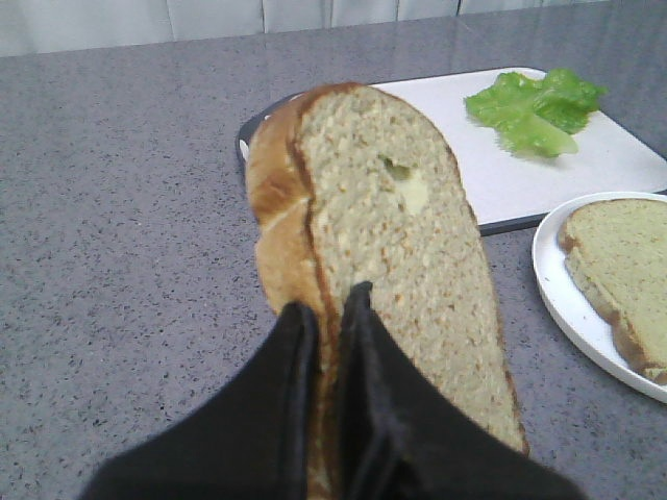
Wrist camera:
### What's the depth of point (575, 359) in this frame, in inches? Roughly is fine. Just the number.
12

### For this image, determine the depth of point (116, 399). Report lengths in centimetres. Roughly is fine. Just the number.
28

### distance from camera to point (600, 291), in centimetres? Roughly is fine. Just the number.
31

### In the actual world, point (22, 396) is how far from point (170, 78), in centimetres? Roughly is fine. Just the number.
38

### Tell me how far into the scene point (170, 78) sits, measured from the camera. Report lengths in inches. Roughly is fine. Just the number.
22

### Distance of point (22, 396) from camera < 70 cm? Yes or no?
yes

